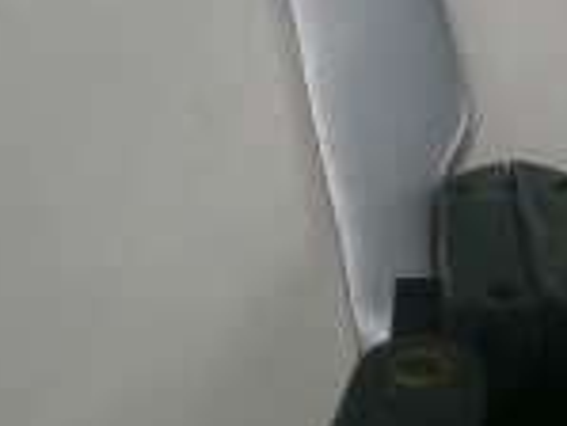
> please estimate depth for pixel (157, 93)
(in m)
approx. 0.119 m
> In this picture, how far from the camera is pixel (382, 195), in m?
approx. 0.099 m
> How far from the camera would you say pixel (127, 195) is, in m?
approx. 0.118 m
